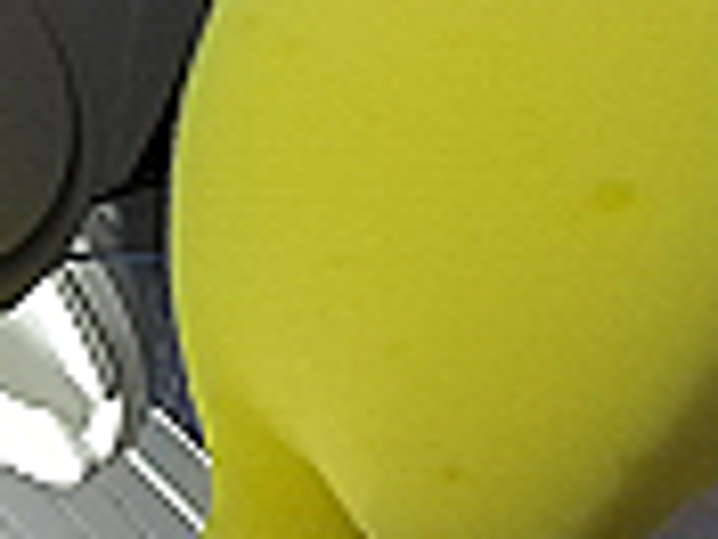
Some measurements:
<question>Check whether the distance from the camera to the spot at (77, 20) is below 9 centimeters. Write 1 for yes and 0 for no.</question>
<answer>0</answer>
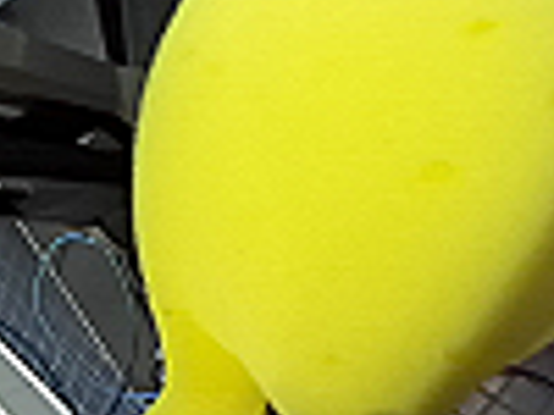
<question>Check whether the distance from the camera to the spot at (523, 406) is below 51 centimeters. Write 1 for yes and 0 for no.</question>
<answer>0</answer>
